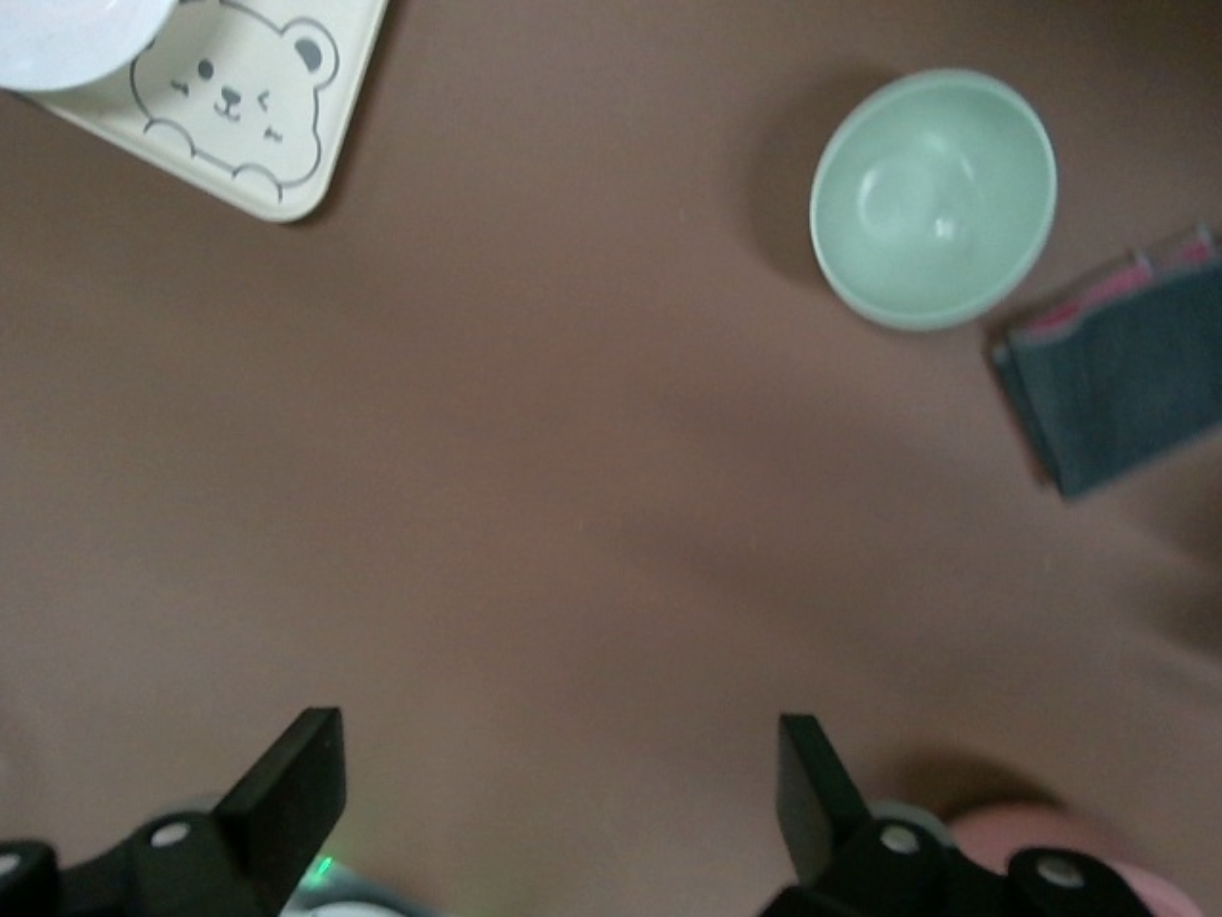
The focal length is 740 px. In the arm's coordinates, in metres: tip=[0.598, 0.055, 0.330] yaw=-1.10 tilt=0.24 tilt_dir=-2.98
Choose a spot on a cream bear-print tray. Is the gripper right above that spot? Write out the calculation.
Cream bear-print tray: pixel (239, 96)
Where the gripper would land: (631, 380)
Offset right in the picture ≈ -0.228 m
Offset up in the picture ≈ 0.168 m
Picture right, in the arm's axes = (cos(yaw), sin(yaw)) = (cos(-1.10), sin(-1.10)) = (0.454, -0.891)
Picture up, in the arm's axes = (-sin(yaw), cos(yaw)) = (0.891, 0.454)
Move = offset right · picture right + offset up · picture up = -0.228 · (0.454, -0.891) + 0.168 · (0.891, 0.454) = (0.046, 0.279) m
New position = tip + move = (0.598, 0.055) + (0.046, 0.279) = (0.644, 0.334) m
Length of the move = √(0.046² + 0.279²) = 0.283 m
Lined up (within 0.02 m)? 0.283 ≥ 0.02, so no
